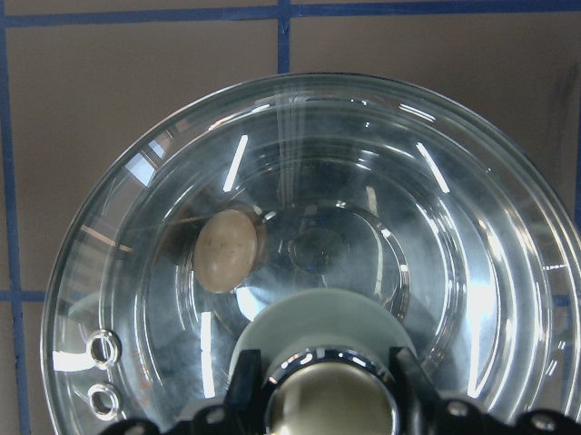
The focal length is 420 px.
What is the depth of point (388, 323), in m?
0.171
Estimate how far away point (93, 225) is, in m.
0.201
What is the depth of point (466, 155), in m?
0.205
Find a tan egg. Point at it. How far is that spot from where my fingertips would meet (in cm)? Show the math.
Where the fingertips would meet: pixel (323, 369), depth ≈ 16.0 cm
Tan egg: pixel (227, 245), depth ≈ 27.1 cm
Ahead = object depth − fingertip depth = 27.1 − 16.0 = 11.1 cm
Right of the fingertips ≈ -5.4 cm
Down from the fingertips ≈ -4.0 cm
Total distance = √(ahead² + right² + down²) = √(11.1² + (-5.4)² + (-4.0)²) = 13.0 cm
